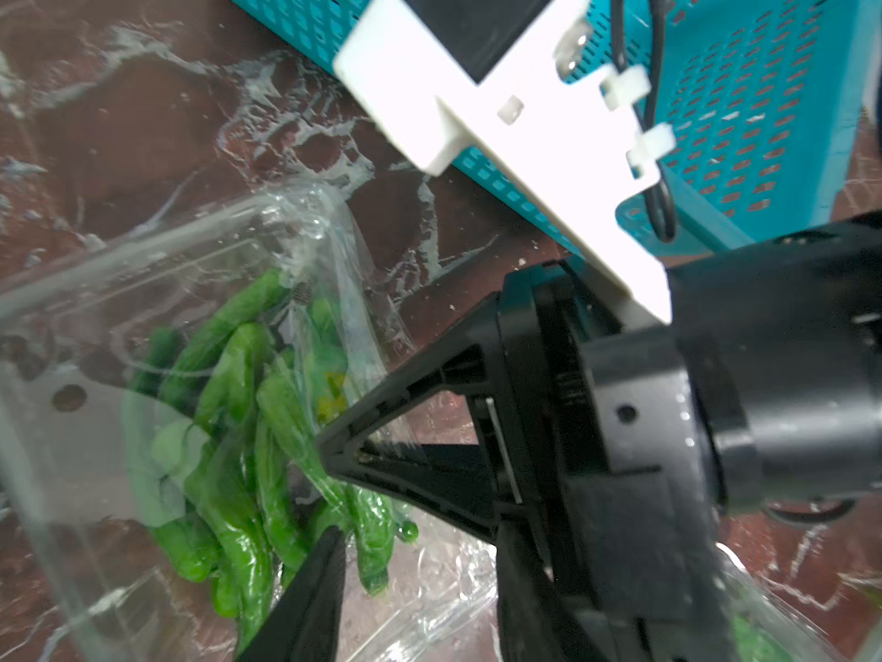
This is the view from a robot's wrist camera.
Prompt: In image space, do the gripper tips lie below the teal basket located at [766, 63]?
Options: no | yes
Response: yes

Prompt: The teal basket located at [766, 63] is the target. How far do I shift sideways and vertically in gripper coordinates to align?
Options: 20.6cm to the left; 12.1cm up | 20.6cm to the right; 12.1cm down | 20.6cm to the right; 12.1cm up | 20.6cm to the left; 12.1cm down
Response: 20.6cm to the right; 12.1cm up

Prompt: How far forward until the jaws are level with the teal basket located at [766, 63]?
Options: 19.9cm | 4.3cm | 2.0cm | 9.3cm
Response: 19.9cm

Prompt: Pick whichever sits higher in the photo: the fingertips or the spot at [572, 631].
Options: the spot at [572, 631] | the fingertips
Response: the fingertips

